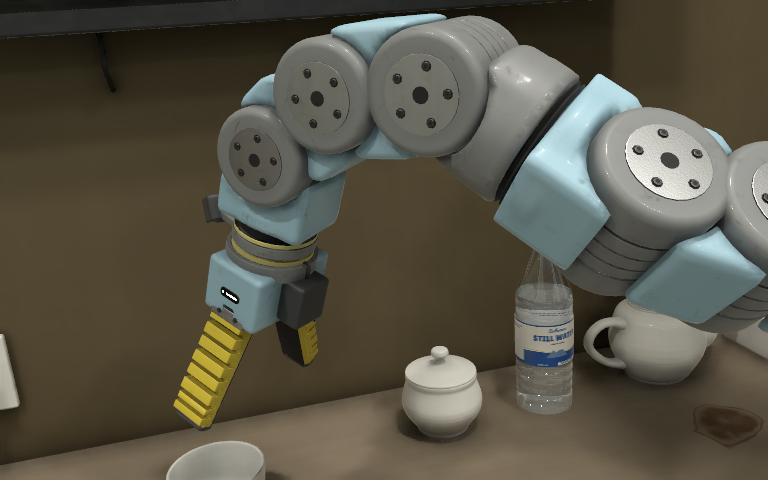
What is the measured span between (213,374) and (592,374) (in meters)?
0.53

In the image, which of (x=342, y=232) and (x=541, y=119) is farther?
(x=342, y=232)

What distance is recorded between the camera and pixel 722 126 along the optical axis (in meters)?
0.92

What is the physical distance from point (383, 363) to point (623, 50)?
476mm

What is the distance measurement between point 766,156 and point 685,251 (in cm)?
7.3

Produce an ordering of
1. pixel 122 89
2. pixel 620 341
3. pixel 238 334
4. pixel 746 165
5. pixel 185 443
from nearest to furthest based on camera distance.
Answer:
1. pixel 746 165
2. pixel 238 334
3. pixel 122 89
4. pixel 185 443
5. pixel 620 341

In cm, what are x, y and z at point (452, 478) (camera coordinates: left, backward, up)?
(-6.8, -71.1, -23.6)

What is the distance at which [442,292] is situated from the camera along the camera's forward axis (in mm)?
879

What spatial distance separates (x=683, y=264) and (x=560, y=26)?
53.1 centimetres

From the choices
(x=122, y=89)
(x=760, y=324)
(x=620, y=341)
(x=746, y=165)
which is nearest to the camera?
(x=746, y=165)

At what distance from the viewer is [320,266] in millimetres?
563

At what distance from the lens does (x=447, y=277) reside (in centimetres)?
87.5

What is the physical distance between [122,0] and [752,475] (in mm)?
731

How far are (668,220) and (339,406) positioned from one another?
582 millimetres

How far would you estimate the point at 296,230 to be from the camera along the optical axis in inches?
19.37

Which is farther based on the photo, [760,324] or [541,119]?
[760,324]

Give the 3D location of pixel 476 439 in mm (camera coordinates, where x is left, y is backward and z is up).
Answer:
(-100, -775, -215)

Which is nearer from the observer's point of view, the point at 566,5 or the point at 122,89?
the point at 122,89

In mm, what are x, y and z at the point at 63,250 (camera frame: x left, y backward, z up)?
(334, -748, -11)

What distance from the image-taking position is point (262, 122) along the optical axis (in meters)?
0.46

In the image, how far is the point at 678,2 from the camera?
0.86 metres

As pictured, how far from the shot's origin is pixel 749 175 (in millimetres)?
373

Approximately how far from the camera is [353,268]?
840 millimetres
